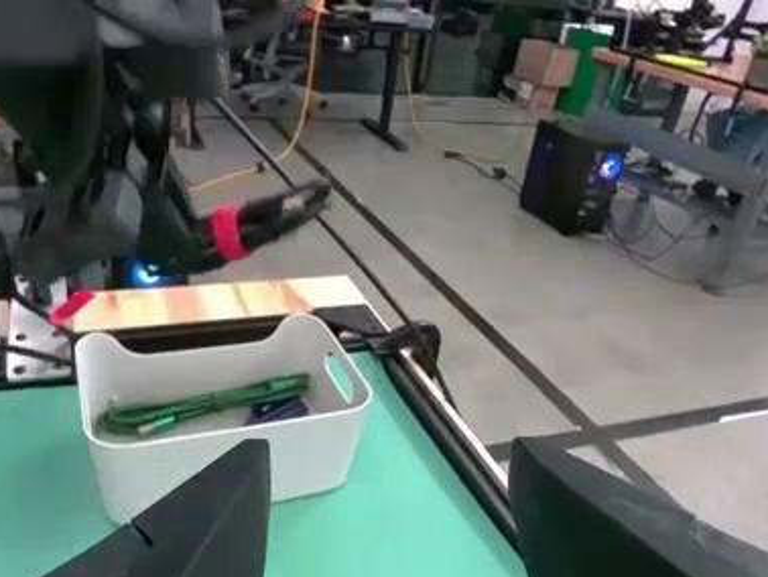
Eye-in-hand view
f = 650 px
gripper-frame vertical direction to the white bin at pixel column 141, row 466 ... Down.
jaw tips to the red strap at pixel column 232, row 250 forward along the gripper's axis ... 277 mm.
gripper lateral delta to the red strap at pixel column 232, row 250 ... 74 mm to the left.
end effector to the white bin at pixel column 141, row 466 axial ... 262 mm.
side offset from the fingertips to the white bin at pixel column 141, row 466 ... 137 mm to the left.
